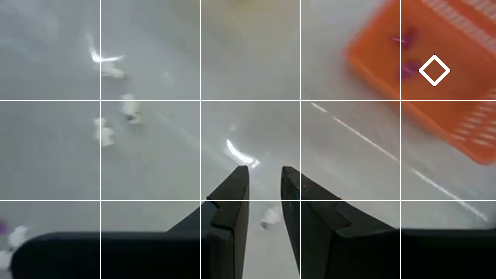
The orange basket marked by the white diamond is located 24.7 cm from the end effector's fingertips.
